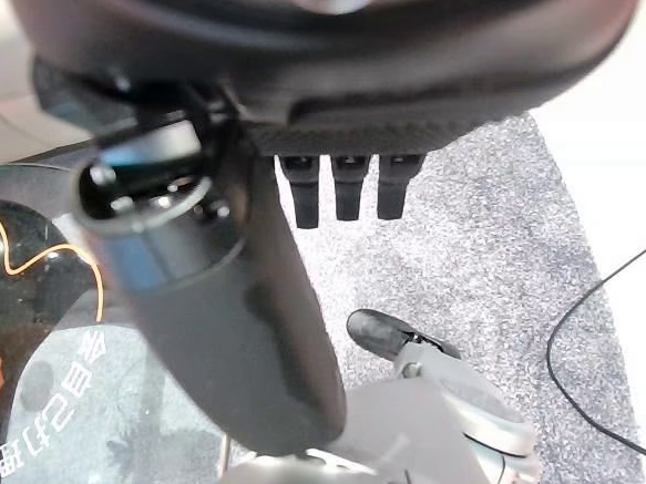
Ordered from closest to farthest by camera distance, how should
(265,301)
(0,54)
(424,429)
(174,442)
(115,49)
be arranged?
(115,49) → (265,301) → (424,429) → (174,442) → (0,54)

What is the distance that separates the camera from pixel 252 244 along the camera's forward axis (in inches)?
2.34

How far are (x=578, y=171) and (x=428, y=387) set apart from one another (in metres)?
0.528

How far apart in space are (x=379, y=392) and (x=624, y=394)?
50.6 centimetres

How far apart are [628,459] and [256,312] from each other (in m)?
0.647

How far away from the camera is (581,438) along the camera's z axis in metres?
0.469

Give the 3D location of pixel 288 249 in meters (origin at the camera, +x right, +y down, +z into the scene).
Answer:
(-0.008, 0.002, 0.073)

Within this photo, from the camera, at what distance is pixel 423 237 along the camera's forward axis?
57.9cm

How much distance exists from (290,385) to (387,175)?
83mm

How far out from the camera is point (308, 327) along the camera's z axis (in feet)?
0.260

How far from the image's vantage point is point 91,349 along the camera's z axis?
0.285m

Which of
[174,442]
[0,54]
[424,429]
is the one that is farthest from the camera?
[0,54]

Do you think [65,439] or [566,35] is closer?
[566,35]

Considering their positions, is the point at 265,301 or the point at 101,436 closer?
the point at 265,301

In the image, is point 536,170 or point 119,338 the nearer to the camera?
point 119,338

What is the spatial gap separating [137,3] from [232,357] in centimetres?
5.8

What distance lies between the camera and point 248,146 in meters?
0.061

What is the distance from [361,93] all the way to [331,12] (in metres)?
0.012

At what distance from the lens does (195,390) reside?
0.071 metres

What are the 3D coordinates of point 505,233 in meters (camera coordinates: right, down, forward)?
(0.300, -0.015, 0.555)

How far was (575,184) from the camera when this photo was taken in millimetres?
553

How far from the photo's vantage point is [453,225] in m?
0.574

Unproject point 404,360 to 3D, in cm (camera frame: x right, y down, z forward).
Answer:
(8.0, 11.6, 32.6)
